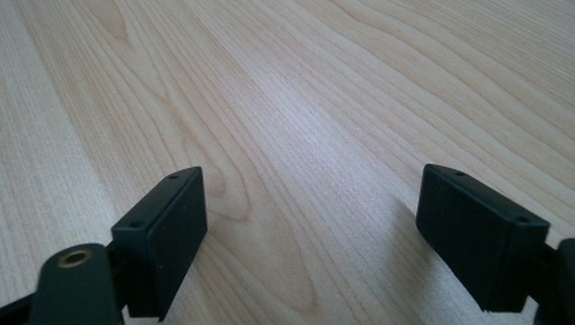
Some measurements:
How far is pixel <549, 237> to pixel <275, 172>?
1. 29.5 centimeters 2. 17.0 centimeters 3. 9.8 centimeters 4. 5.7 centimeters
3
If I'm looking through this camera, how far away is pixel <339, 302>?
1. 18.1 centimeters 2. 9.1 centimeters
2
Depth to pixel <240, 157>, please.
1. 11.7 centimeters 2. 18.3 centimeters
1
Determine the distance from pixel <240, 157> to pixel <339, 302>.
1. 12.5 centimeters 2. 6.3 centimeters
2
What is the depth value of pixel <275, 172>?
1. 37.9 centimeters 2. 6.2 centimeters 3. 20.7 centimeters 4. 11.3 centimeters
4
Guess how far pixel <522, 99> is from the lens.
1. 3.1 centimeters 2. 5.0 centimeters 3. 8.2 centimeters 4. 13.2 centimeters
4
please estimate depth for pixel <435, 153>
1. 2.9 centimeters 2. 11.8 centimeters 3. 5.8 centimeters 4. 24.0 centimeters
2
